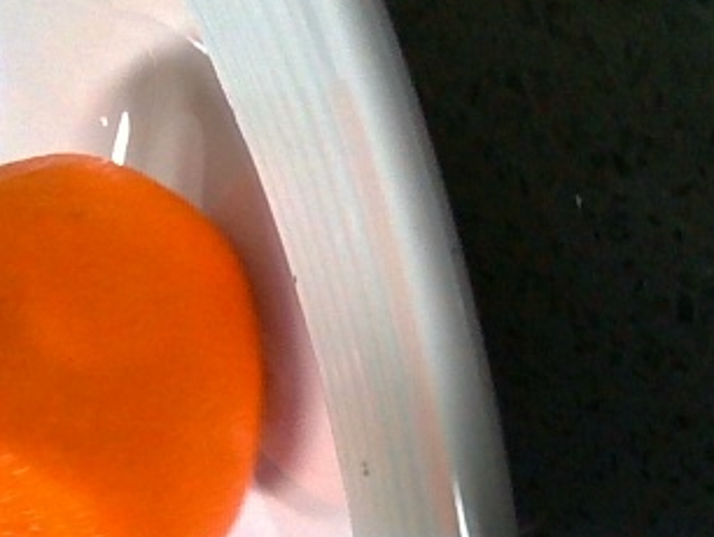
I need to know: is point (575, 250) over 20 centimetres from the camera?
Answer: no
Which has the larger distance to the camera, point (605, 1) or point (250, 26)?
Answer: point (605, 1)
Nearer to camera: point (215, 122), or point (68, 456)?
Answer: point (68, 456)
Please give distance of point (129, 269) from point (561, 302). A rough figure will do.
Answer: 6 centimetres
